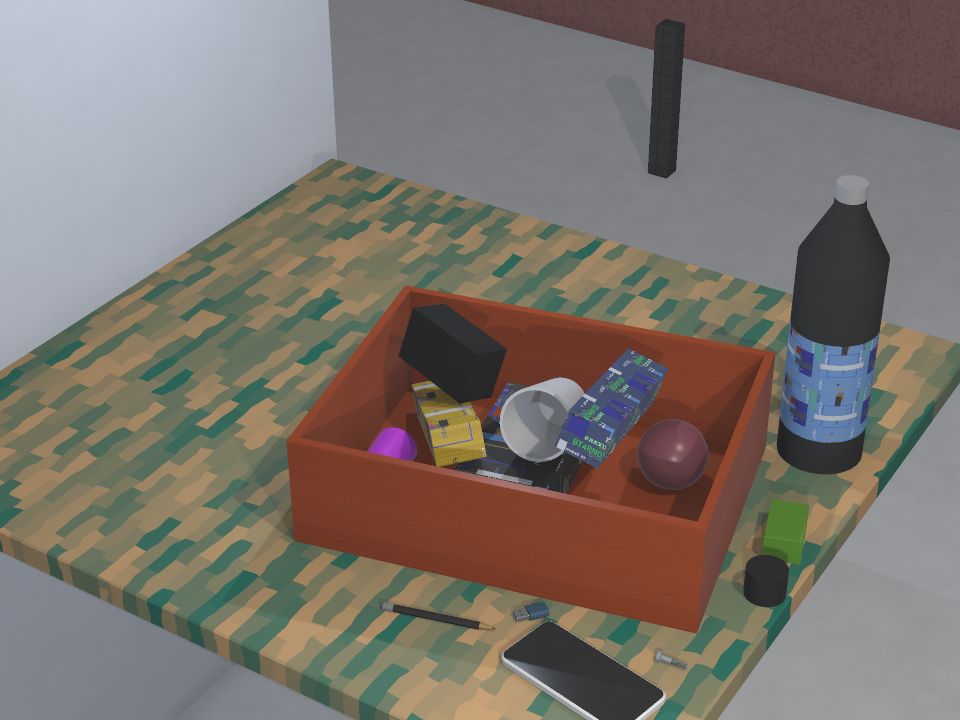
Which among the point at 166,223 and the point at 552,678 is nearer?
the point at 552,678

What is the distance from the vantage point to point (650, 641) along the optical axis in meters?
1.560

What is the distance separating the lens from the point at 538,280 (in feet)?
6.870

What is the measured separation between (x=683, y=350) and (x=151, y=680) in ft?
3.283

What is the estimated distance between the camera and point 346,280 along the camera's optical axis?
6.879 feet

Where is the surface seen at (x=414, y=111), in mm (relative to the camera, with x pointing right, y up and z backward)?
(-156, 593, -4128)

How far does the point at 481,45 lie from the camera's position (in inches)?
175.51

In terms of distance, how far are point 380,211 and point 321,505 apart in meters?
0.684

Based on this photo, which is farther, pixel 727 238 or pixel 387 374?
pixel 727 238

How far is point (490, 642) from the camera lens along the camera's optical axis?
1.560 metres

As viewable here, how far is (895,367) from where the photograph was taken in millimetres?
1931

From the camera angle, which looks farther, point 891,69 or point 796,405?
point 891,69

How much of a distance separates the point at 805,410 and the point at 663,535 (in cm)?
28.8

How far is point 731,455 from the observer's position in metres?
1.593

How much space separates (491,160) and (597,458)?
94.54 inches

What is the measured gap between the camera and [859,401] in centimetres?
172.7

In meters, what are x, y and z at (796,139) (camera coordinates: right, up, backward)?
(0.730, 0.508, -3.991)
